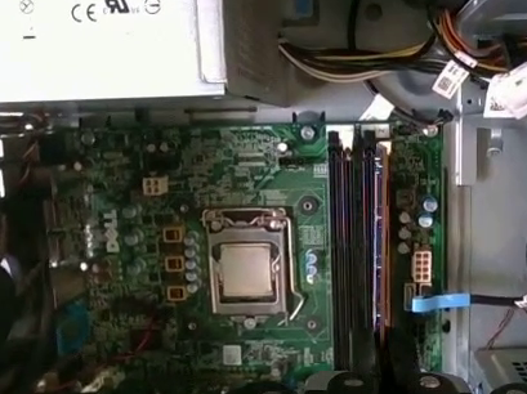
**Question:** The processor socket at pixel (250, 240) — how wide is it in reality? No need to be exact.
**Answer:** About 51 mm across.

